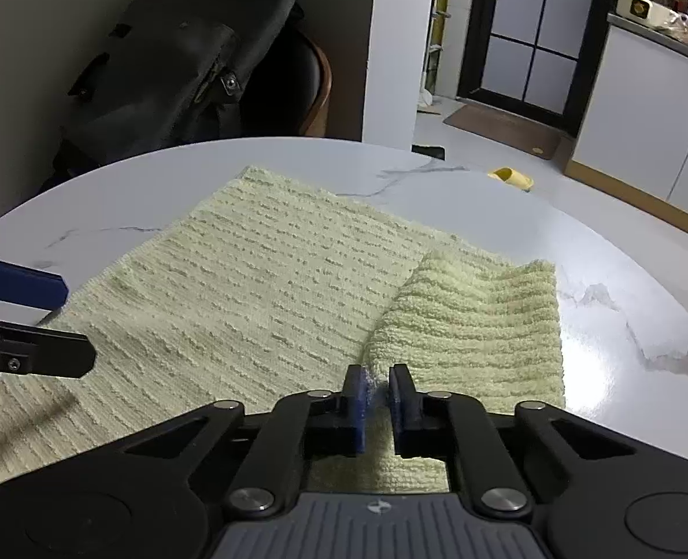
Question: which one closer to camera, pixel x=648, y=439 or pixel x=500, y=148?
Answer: pixel x=648, y=439

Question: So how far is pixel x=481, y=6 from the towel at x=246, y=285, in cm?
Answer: 232.3

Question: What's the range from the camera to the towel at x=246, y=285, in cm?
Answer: 22.1

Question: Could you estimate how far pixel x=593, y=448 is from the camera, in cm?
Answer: 6.9

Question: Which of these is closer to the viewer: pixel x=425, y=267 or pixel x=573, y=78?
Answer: pixel x=425, y=267

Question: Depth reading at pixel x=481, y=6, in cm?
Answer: 185.9

